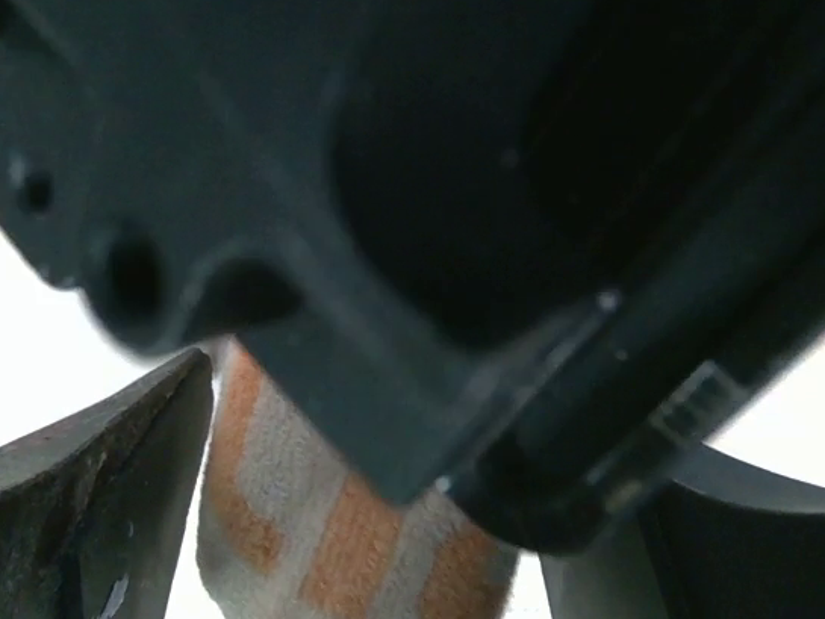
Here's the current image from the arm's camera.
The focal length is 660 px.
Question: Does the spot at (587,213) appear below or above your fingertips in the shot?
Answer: above

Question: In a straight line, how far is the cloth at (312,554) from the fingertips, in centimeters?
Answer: 5.2

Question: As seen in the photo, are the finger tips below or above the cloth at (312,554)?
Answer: above

